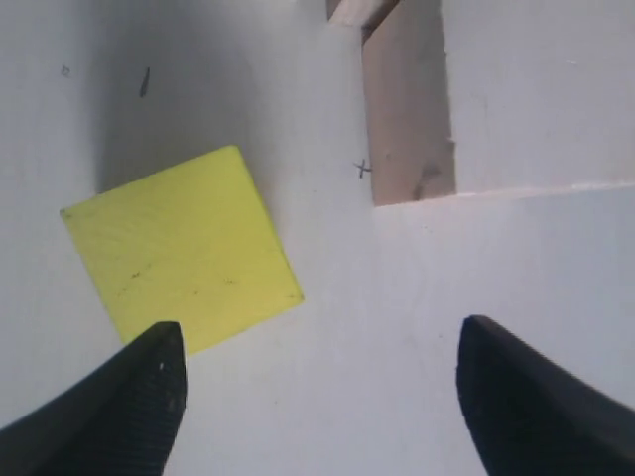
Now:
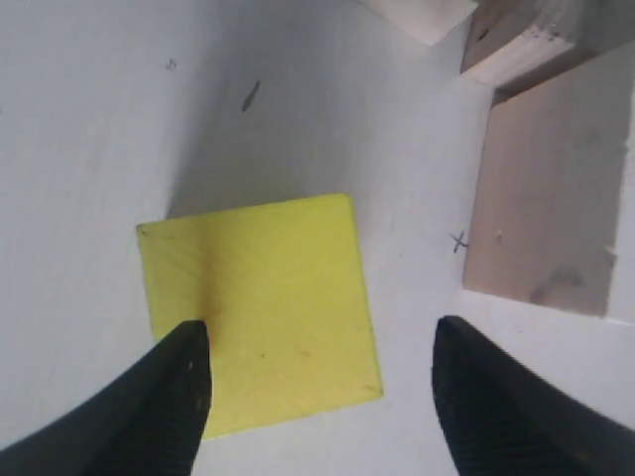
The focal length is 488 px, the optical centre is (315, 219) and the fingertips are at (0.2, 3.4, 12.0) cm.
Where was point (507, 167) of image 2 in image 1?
[381, 93]
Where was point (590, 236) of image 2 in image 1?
[437, 132]
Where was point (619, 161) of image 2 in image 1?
[442, 65]
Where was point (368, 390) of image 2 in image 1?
[290, 298]
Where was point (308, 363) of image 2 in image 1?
[235, 289]
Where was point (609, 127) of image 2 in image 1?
[432, 39]
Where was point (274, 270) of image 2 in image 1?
[187, 221]
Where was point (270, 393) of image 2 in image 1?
[209, 320]
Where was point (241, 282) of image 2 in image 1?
[162, 237]
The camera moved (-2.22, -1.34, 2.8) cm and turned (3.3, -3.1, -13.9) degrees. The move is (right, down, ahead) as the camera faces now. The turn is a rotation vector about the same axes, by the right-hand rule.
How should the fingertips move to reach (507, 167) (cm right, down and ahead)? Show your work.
In image 1: (381, 93)
Lens distortion: small
Corrected for the turn = (381, 93) rotated by (-3.3, 3.1, 13.9) degrees = (432, 144)
Shift in x = 432 - 507 = -75 px
Pixels from centre = 432 - 315 = 117 px
Depth = (focal length * move right - pixels from centre * move ahead) / shift = (488 * (-2.22) - 117 * 2.8) / (-75) = (-1083.36 - 327.6) / (-75) = -1410.96 / (-75) = 18.8 cm
Right of the camera = (x - centre x) * depth / focal length = (507 - 315) * 18.8 / 488 = 7.4 cm
Down from the camera = (y - centre y) * depth / focal length = (167 - 219) * 18.8 / 488 = -2.0 cm
Offset = (right, down, depth) - fingertips = (7.4, -2.0, 18.8) - (0.2, 3.4, 12.0) = (7.2, -5.4, 6.8) cm
Between the fingers? no
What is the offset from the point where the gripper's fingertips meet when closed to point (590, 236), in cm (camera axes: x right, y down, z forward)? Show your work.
In image 1: (437, 132)
Lens distortion: small
Corrected for the turn = (437, 132) rotated by (-3.3, 3.1, 13.9) degrees = (479, 195)
Shift in x = 479 - 590 = -111 px
Pixels from centre = 479 - 315 = 164 px
Depth = (focal length * move right - pixels from centre * move ahead) / shift = (488 * (-2.22) - 164 * 2.8) / (-111) = (-1083.36 - 459.2) / (-111) = -1542.56 / (-111) = 13.9 cm
Right of the camera = (x - centre x) * depth / focal length = (590 - 315) * 13.9 / 488 = 7.8 cm
Down from the camera = (y - centre y) * depth / focal length = (236 - 219) * 13.9 / 488 = 0.5 cm
Offset = (right, down, depth) - fingertips = (7.8, 0.5, 13.9) - (0.2, 3.4, 12.0) = (7.6, -2.9, 1.9) cm
Between the fingers? no
